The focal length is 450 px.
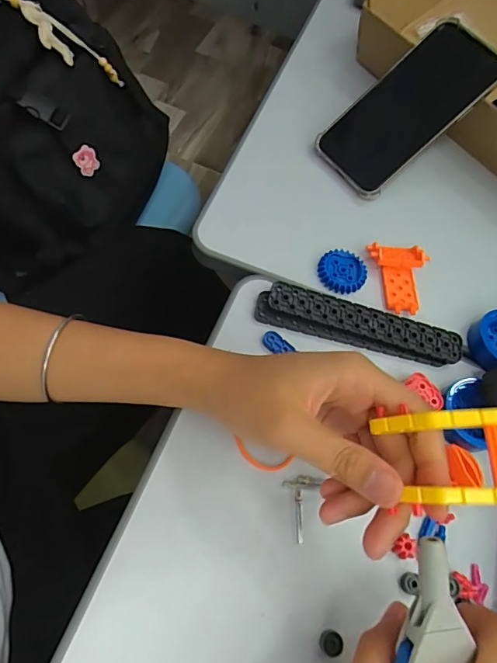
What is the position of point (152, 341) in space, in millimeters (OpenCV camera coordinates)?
(-61, 6, 285)

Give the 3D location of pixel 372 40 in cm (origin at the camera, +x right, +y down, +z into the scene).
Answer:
(13.8, -32.5, 48.8)

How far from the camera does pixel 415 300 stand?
0.36 metres

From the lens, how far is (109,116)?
553mm

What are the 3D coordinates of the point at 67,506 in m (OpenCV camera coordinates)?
(-0.198, 0.191, 0.497)

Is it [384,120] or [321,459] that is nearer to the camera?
[321,459]

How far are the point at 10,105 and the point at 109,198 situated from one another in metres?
0.15

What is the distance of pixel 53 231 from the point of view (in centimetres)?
55.4

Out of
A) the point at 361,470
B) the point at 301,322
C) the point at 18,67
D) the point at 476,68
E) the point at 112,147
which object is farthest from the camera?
the point at 112,147

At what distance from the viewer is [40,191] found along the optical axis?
0.53 m

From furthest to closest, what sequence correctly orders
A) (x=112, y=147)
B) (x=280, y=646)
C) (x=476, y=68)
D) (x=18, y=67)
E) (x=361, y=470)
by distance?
(x=112, y=147) > (x=18, y=67) > (x=476, y=68) > (x=280, y=646) > (x=361, y=470)

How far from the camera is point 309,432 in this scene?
0.21 m

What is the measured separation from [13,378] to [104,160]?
35.8cm

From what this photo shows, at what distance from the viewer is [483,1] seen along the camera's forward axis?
1.824ft

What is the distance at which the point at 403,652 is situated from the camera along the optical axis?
0.20 m

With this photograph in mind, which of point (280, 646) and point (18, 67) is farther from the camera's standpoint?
point (18, 67)

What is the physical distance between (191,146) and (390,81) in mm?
940

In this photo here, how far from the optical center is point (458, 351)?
33.9 centimetres

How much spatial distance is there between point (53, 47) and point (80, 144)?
117 millimetres

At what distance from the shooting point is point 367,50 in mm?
497

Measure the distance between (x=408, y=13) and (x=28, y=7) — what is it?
43.3 cm

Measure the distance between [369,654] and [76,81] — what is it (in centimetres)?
61.3
